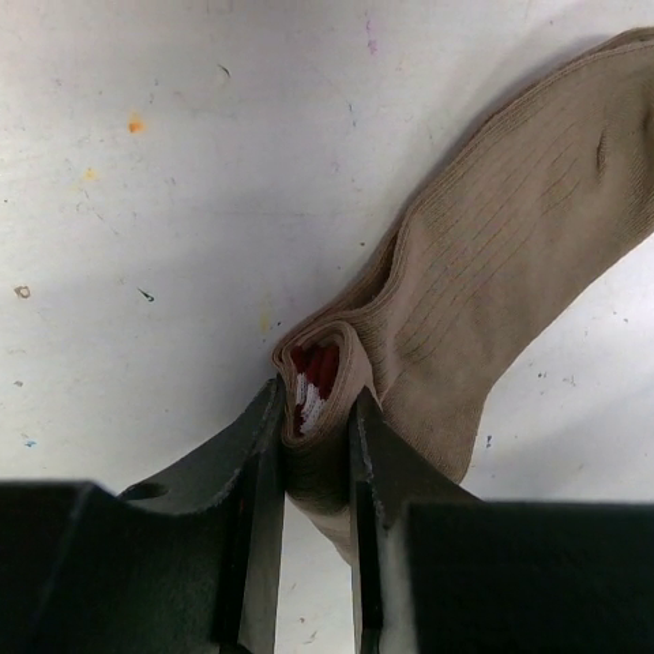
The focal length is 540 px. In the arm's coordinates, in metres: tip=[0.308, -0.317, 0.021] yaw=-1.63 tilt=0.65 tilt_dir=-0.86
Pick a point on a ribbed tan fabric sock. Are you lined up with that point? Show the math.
Ribbed tan fabric sock: pixel (587, 160)
Where the gripper would land if lowered vertically: (303, 373)
Error right in the image ≈ 0.097 m
Error up in the image ≈ 0.057 m
Image right, in the arm's axes = (cos(yaw), sin(yaw)) = (cos(-1.63), sin(-1.63)) = (-0.059, -0.998)
Image up, in the arm's axes = (-sin(yaw), cos(yaw)) = (0.998, -0.059)
Move = error right × image right + error up × image up = 0.097 × (-0.059, -0.998) + 0.057 × (0.998, -0.059) = (0.051, -0.100) m
Goal = tip + move = (0.308, -0.317) + (0.051, -0.100) = (0.359, -0.417) m
Length of the move = √(0.051² + (-0.100)²) = 0.112 m
Lined up (within 0.02 m)? 0.112 ≥ 0.02, so no
